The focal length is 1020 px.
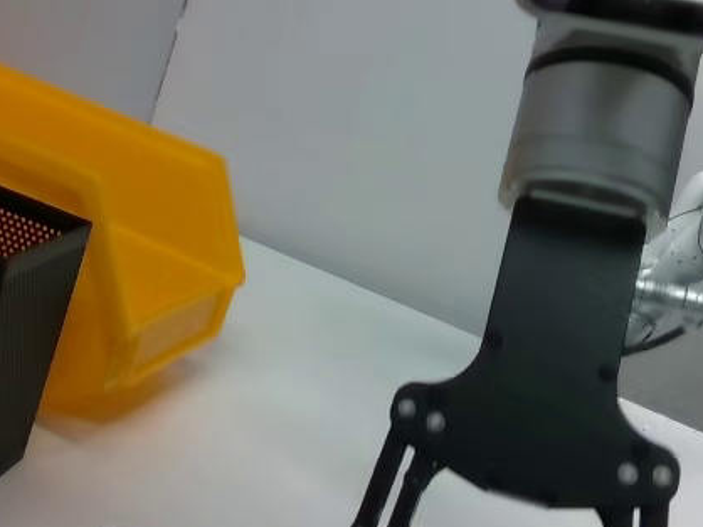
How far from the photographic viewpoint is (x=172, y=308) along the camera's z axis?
493 millimetres

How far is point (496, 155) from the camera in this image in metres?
0.866

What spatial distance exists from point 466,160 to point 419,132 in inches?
1.84

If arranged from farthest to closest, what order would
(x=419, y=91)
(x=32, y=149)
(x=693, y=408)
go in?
(x=693, y=408), (x=419, y=91), (x=32, y=149)

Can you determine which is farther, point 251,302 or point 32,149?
point 251,302

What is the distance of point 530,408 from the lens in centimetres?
29.8

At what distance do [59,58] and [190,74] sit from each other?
0.185 meters

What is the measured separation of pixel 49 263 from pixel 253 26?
547 mm

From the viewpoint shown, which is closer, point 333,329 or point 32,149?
point 32,149

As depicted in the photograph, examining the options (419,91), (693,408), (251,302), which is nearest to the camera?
(251,302)

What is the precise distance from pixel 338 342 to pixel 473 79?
0.895ft

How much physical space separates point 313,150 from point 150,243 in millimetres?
344

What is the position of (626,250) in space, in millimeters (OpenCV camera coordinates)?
(79, -4, 298)

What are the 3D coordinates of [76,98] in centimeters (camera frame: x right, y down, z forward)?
(-15.7, -9.4, 57.7)

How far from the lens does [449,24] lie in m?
0.853

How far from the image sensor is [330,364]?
676mm

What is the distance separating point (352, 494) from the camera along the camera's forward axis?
51.3cm

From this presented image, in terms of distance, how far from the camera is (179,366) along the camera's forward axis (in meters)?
0.587

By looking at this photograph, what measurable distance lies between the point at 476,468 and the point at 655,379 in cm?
248.7

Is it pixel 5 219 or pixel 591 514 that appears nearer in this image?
pixel 5 219

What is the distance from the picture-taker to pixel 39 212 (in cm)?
40.9

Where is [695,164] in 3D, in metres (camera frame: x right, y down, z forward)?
(0.858, -0.249, 2.615)

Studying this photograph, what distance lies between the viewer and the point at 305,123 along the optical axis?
89.3cm
